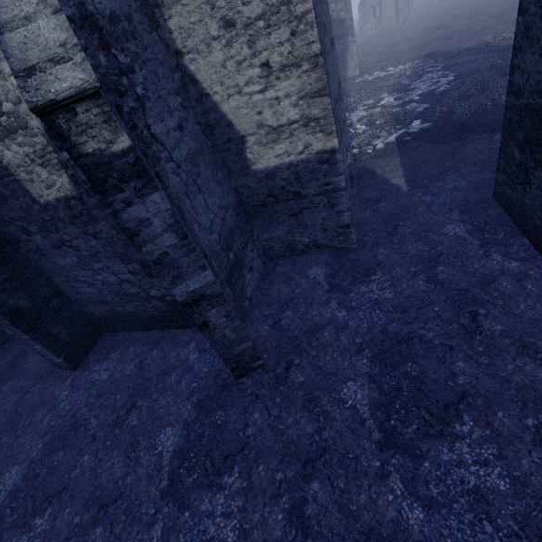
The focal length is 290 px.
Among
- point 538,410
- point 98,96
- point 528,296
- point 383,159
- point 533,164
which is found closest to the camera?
point 98,96

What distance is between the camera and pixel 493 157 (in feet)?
28.6

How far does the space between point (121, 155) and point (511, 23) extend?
33.0 m

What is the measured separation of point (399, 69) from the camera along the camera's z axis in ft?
75.5

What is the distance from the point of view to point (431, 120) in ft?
41.8

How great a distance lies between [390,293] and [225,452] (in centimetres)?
422

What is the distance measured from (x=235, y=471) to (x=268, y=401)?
1.13m

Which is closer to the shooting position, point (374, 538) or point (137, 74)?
point (374, 538)

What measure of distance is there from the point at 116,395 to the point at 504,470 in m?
6.76

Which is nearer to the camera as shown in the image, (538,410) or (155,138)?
(538,410)

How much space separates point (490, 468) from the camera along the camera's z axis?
3.37 m

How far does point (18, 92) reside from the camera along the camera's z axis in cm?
428

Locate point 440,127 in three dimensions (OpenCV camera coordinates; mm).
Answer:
(6737, -5676, 11800)

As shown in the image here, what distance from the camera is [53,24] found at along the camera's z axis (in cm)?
303

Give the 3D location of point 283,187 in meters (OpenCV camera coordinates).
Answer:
(0.31, -1.94, 6.93)

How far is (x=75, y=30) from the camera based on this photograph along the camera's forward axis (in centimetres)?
371

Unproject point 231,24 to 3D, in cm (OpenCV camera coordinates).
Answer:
(-67, -421, 520)

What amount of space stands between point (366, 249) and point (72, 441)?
7.57 meters

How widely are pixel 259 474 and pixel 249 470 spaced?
6.3 inches

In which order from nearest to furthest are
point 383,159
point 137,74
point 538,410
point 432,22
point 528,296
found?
point 538,410 < point 137,74 < point 528,296 < point 383,159 < point 432,22

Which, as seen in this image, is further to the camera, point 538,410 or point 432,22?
point 432,22

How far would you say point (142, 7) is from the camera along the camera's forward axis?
192 inches

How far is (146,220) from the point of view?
3.76 metres
